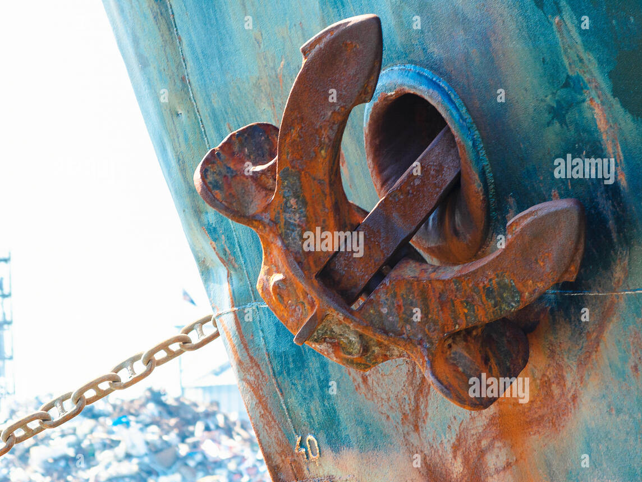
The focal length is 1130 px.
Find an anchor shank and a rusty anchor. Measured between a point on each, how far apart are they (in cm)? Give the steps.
Anchor shank: at (394, 217), depth ≈ 469.8 cm
Rusty anchor: at (387, 260), depth ≈ 464.3 cm
Difference in the image plane ≈ 18.3 cm
Depth difference = 469.8 − 464.3 = 5.5 cm
Straight-line distance = √(difference in the image plane² + depth difference²) = √(18.3² + 5.5²) = 19.1 cm
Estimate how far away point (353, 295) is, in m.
4.63
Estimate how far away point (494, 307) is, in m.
4.38
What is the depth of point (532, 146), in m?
4.69
